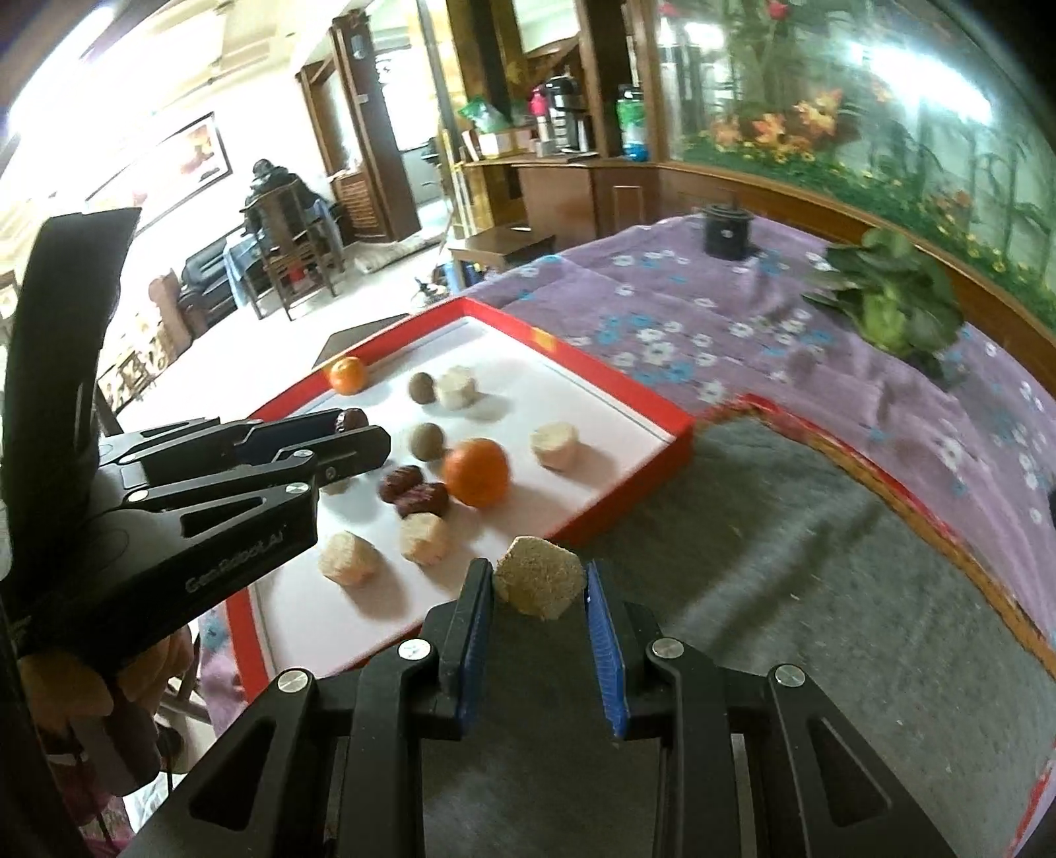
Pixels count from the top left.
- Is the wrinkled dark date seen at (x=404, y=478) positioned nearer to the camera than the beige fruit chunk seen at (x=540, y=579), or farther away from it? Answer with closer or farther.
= farther
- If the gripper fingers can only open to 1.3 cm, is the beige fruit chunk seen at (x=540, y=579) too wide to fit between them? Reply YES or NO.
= YES
